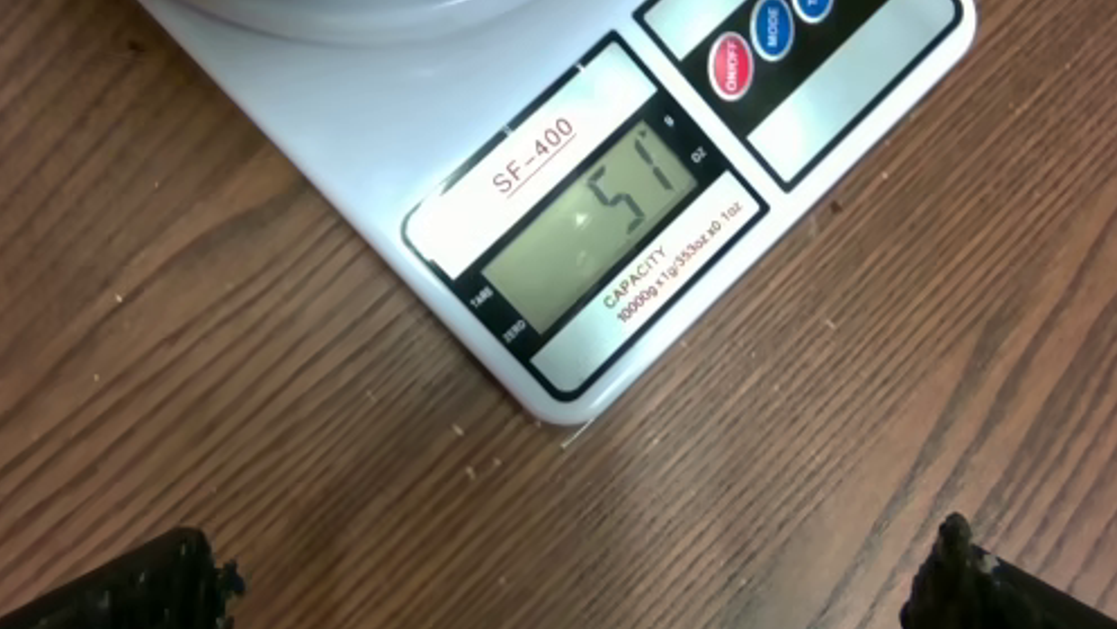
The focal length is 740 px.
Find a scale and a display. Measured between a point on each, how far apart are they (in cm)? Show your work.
Scale: pixel (573, 109), depth ~ 16.5 cm
Display: pixel (618, 199), depth ~ 16.7 cm
Gap in the image plane ~ 2.2 cm
Depth gap = 16.7 - 16.5 = 0.2 cm
Distance = sqrt(gap in the image plane**2 + depth gap**2) = sqrt(2.2**2 + 0.2**2) = 2.2 cm
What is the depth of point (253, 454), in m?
0.173
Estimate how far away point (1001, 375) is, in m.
0.190
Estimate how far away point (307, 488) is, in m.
0.173
